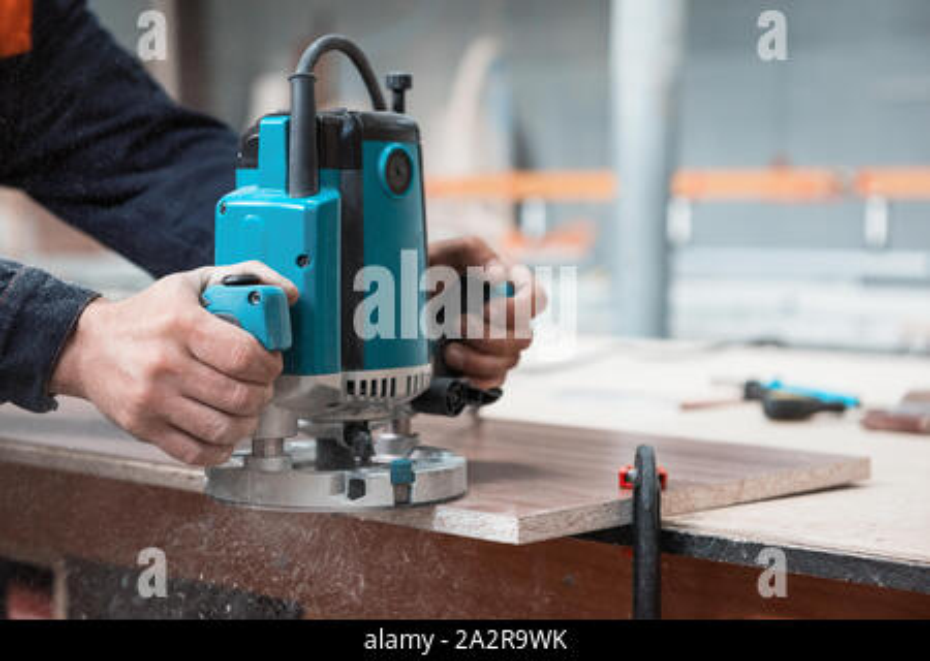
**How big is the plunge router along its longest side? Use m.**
0.31

